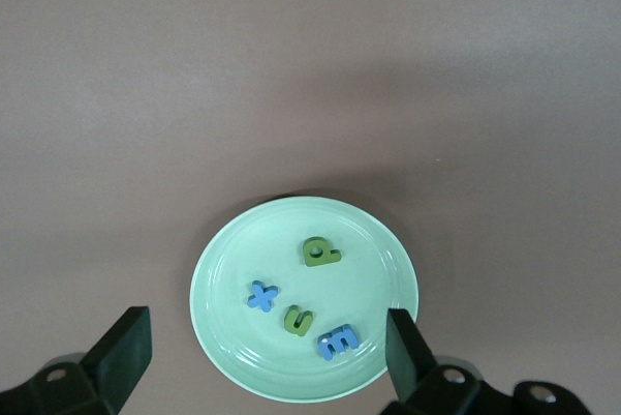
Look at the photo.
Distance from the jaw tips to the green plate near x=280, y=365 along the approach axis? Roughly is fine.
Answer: Roughly 21 cm
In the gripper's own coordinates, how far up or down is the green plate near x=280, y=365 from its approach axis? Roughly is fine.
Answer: 14 cm down
